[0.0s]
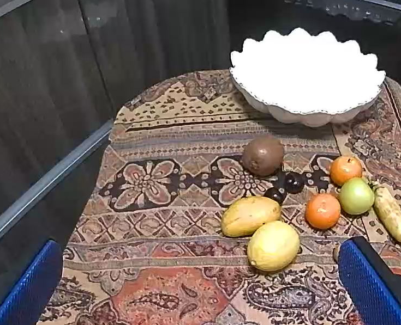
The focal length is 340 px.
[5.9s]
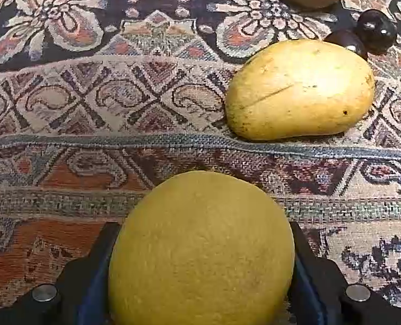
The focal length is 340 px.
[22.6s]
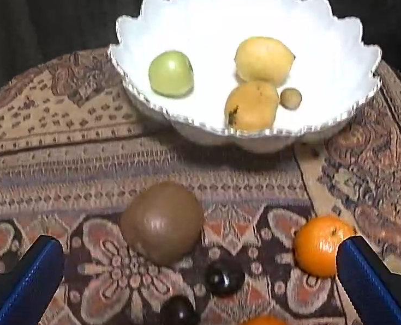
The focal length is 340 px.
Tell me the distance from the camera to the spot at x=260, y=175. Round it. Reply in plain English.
From the lens, the spot at x=260, y=175 is about 30cm away.

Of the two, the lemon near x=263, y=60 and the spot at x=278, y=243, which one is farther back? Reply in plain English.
Between the spot at x=278, y=243 and the lemon near x=263, y=60, the one that lies farther from the camera is the lemon near x=263, y=60.

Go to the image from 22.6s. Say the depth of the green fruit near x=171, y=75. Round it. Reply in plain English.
The camera is separated from the green fruit near x=171, y=75 by 33cm.

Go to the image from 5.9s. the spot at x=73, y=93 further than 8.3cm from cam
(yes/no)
Yes.

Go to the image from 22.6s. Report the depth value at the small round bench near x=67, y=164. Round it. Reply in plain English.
The range from the camera to the small round bench near x=67, y=164 is 31cm.

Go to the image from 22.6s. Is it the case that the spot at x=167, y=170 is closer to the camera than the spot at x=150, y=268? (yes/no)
No.

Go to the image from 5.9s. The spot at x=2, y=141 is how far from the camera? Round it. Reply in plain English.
The z-distance from the camera to the spot at x=2, y=141 is 16cm.

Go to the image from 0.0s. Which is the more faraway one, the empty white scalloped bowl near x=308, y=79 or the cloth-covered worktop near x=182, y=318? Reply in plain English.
Comparing the empty white scalloped bowl near x=308, y=79 with the cloth-covered worktop near x=182, y=318, the object at greater depth is the empty white scalloped bowl.

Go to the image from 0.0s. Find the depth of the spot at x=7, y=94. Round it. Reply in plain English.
Looking through the camera, the spot at x=7, y=94 is about 47cm away.

